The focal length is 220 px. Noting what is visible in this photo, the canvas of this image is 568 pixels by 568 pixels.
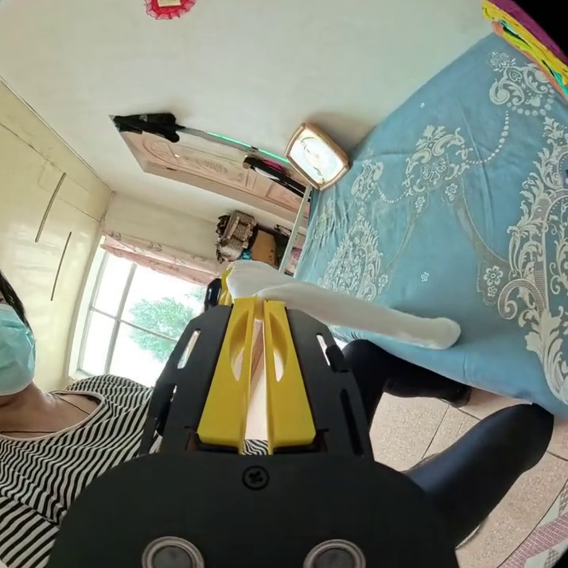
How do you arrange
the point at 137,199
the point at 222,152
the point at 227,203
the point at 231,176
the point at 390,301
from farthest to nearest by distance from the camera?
the point at 137,199, the point at 227,203, the point at 231,176, the point at 222,152, the point at 390,301

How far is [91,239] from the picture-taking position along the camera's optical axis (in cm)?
287.8

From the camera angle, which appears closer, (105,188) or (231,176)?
(231,176)

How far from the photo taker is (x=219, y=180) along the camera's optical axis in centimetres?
229.0

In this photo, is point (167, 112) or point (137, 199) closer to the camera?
point (167, 112)

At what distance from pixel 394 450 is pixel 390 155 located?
1323 millimetres

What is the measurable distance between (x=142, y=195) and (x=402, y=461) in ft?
14.300

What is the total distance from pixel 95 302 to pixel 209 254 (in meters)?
2.409

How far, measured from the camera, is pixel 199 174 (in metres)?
2.269

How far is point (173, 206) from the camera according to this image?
3.285m

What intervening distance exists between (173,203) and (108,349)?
115.90 inches

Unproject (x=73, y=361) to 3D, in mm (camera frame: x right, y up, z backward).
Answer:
(-4068, -1430, -2895)

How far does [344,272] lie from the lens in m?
0.892

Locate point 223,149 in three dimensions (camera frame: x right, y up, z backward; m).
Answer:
(-0.448, 1.082, -1.573)

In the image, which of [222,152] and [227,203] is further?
[227,203]

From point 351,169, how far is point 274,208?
1.565m

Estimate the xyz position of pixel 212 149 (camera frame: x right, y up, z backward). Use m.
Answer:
(-0.560, 1.121, -1.606)

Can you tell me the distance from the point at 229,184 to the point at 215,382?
2.641m

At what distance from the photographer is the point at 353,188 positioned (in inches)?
41.81

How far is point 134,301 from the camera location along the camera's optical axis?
335.1cm

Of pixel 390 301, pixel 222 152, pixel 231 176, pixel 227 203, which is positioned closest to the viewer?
pixel 390 301

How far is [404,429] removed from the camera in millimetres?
847

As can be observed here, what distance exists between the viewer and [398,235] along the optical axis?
25.26 inches
